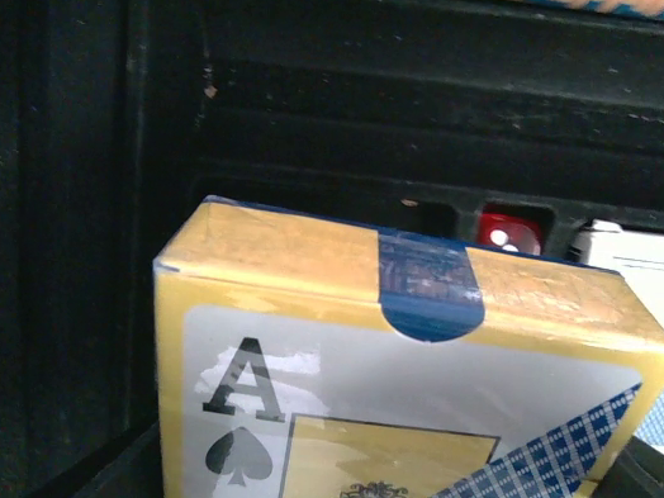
please estimate depth for the spot at column 630, row 195
1: 20.8 centimetres
2: 12.5 centimetres
-> 2
the depth at the spot at column 278, row 174?
1: 90.3 centimetres
2: 12.4 centimetres
3: 46.6 centimetres
4: 24.1 centimetres
-> 2
Please report the distance between the lens and the spot at column 512, row 33.
1: 12.2 centimetres
2: 26.6 centimetres
3: 57.9 centimetres
-> 1
Camera-to-spot at column 3, row 70 range?
1: 11.0 centimetres
2: 2.1 centimetres
3: 6.3 centimetres
4: 3.6 centimetres
-> 1
Estimate the distance that separates the spot at column 236, row 156 and the spot at column 630, row 195.
1: 40.1 centimetres
2: 79.1 centimetres
3: 10.3 centimetres
4: 20.3 centimetres
-> 3
